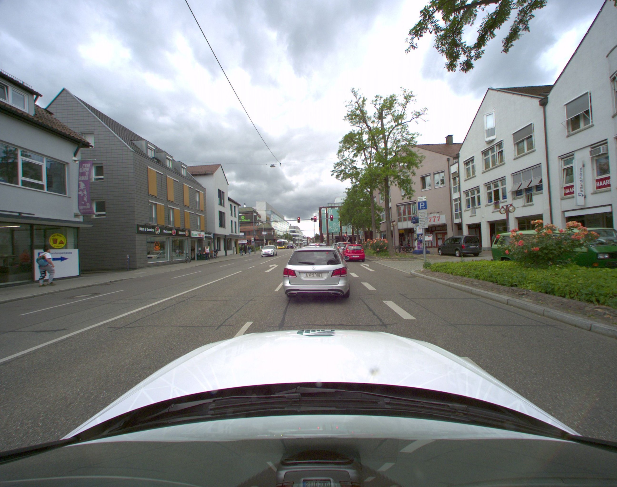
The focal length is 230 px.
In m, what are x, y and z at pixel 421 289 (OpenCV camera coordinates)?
(3.47, 1.50, 7.38)

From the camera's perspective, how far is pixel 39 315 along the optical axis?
545cm

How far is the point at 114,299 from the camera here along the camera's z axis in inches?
273

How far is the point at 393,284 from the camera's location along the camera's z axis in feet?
27.7

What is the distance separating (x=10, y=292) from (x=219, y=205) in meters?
25.3

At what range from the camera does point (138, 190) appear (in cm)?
1811

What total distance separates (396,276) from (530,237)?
4815 millimetres

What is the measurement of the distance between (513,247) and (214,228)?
31.6 metres

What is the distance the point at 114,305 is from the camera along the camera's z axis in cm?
614

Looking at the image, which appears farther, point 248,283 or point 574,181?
point 574,181

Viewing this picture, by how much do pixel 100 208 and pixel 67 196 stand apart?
9945 mm

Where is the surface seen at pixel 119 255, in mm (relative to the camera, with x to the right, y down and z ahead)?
(-14622, 969, 17494)

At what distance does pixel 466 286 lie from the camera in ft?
23.5

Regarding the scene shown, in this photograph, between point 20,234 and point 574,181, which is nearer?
point 20,234

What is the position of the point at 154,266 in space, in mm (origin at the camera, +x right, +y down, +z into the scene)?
(-13303, 2046, 19379)

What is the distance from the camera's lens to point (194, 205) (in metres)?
26.4

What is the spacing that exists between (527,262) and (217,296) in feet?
29.9

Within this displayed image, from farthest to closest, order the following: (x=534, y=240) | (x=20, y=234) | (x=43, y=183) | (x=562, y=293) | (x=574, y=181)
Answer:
1. (x=574, y=181)
2. (x=20, y=234)
3. (x=43, y=183)
4. (x=534, y=240)
5. (x=562, y=293)

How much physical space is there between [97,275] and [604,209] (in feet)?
105

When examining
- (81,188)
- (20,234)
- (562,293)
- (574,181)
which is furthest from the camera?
(574,181)

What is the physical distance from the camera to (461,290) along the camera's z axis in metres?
7.24

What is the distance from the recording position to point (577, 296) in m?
4.87
